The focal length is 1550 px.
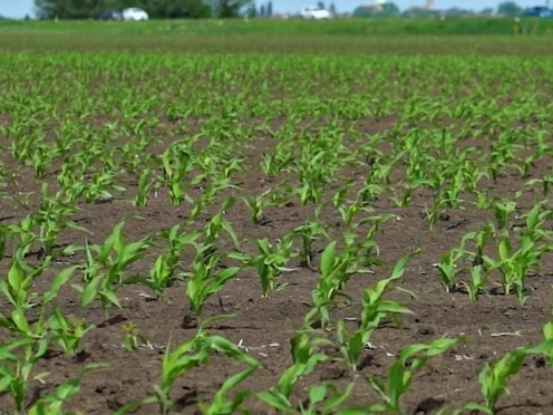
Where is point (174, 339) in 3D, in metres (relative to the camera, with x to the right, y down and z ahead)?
(-0.50, 0.65, 7.79)

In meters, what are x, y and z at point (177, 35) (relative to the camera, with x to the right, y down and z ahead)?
(-4.91, -8.61, 77.88)

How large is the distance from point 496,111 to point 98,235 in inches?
451

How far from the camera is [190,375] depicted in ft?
23.2

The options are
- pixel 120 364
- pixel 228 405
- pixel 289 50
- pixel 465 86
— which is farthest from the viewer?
pixel 289 50

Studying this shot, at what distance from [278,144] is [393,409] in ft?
36.8

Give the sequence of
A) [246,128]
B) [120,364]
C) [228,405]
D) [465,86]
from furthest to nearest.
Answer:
[465,86]
[246,128]
[120,364]
[228,405]

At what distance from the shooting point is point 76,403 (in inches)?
263

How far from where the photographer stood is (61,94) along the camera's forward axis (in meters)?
28.0

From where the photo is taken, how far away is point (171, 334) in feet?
25.8

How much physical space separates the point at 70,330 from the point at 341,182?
6.79 meters

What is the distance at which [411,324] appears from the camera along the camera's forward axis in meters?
7.99

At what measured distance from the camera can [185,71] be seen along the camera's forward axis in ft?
116

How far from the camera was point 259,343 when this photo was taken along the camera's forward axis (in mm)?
7632

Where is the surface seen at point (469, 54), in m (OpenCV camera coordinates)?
(6.46, -5.13, 51.46)

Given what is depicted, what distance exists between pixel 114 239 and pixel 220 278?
966 mm

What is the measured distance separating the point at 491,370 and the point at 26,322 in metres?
2.35

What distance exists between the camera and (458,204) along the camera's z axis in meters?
12.5

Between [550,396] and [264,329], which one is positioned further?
[264,329]

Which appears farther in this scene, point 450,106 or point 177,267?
point 450,106

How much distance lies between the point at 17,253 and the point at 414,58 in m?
34.9

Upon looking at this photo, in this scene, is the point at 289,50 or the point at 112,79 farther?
the point at 289,50

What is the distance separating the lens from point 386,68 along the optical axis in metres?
36.9
